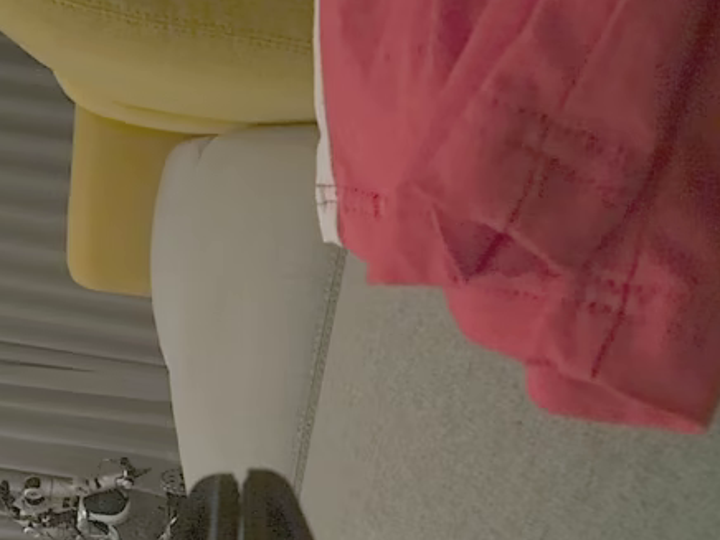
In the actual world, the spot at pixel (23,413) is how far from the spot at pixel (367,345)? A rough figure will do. The distance is about 151 in.
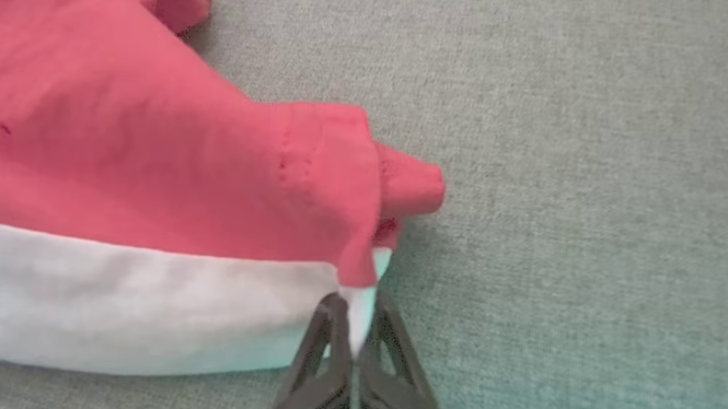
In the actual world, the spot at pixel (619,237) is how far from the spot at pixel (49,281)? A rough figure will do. The distance is about 5 in.
